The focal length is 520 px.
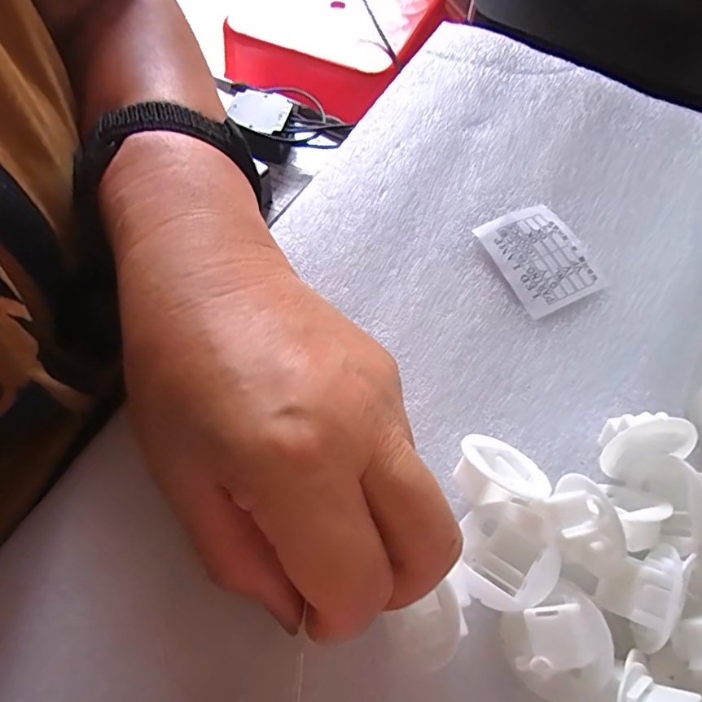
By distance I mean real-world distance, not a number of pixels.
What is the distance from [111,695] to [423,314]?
17.4cm

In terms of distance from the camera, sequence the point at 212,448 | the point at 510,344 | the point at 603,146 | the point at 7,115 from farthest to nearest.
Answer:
the point at 603,146 → the point at 510,344 → the point at 7,115 → the point at 212,448

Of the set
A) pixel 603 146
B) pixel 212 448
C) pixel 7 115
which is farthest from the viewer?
pixel 603 146

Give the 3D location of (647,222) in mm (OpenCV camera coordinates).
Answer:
(146, -63, 259)

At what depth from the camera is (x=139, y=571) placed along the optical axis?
0.17 metres

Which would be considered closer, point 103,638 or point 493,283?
point 103,638

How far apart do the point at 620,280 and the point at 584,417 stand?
0.07m

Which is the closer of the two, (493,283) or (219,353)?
(219,353)

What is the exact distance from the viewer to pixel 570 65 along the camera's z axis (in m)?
0.31

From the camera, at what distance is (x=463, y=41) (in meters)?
0.31

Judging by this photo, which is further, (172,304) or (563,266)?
(563,266)

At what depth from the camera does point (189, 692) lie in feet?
0.53

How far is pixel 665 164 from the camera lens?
270mm

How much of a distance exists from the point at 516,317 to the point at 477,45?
18.6 centimetres

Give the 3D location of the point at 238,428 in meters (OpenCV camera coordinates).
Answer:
(-0.027, 0.019, 0.126)

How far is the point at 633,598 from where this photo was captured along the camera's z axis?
0.521ft

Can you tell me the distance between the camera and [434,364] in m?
0.22

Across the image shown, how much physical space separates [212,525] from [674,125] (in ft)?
1.01

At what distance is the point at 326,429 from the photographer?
127 millimetres

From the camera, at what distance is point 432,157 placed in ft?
0.88

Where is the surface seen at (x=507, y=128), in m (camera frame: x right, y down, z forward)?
(0.084, -0.120, 0.281)

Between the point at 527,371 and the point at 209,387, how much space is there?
0.460ft
